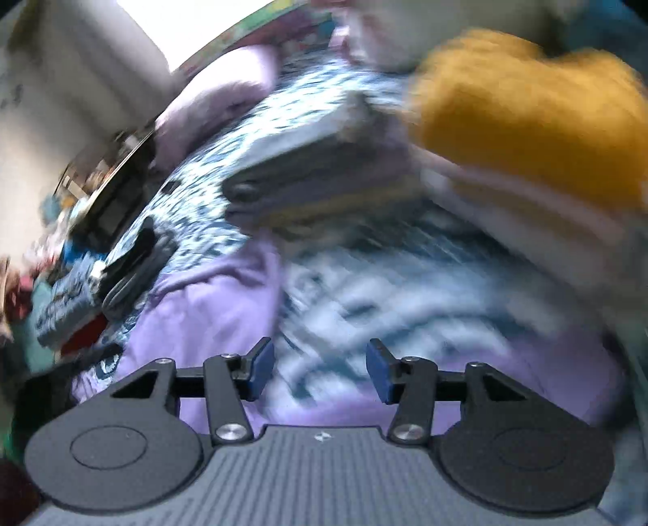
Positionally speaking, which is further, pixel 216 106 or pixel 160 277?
pixel 216 106

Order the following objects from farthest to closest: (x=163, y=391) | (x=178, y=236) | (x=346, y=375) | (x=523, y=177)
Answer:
(x=178, y=236)
(x=346, y=375)
(x=523, y=177)
(x=163, y=391)

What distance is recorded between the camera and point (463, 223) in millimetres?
275

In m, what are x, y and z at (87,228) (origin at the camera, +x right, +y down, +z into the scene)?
(-1.347, -0.257, 1.349)

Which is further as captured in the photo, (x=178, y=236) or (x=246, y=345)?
(x=178, y=236)

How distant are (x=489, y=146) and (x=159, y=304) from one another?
1.684 ft

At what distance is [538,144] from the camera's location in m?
0.13

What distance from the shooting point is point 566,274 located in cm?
17.7

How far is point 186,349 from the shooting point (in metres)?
0.35

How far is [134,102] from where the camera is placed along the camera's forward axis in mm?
1399

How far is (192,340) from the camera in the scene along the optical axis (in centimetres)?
35.7

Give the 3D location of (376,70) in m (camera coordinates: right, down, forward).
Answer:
(0.149, -0.556, 0.686)

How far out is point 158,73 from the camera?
128.4 cm

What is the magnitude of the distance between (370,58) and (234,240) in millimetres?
617

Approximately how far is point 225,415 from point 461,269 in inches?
9.46

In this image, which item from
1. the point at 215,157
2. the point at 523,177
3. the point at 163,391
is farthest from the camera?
the point at 215,157

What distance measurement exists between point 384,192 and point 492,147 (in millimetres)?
174

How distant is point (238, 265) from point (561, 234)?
1.224 feet

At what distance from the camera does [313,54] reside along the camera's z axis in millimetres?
1246

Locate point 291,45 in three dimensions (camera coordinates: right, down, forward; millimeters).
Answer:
(-157, -1188, 1252)

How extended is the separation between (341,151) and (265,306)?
0.639 feet

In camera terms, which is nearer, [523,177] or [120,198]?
[523,177]

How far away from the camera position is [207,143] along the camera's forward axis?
3.585ft
